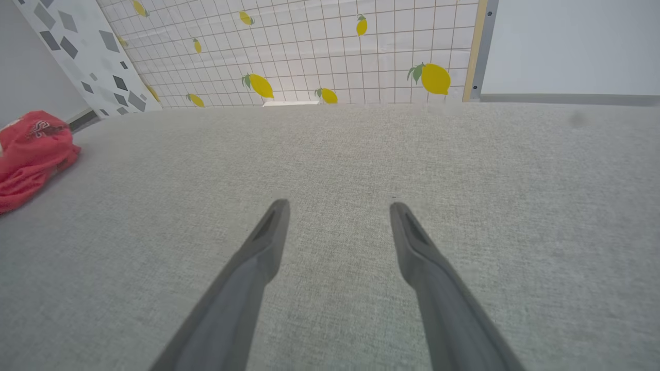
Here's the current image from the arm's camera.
How much more remote from the camera is point (330, 26) than point (373, 344)? Give it in metres. A rough figure will do. about 0.61 metres
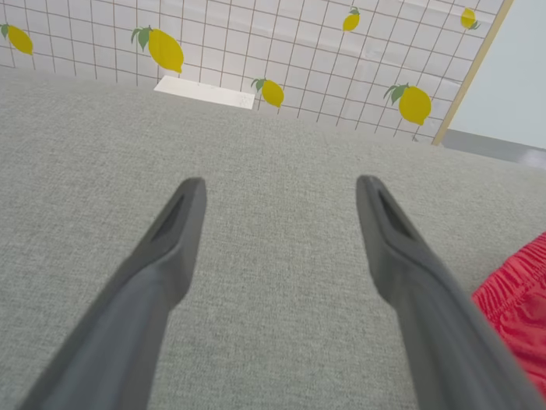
How much more remote from the camera is point (192, 82) than the waistband at (525, 277)? Give it in metres. A rough figure will do. about 0.67 metres
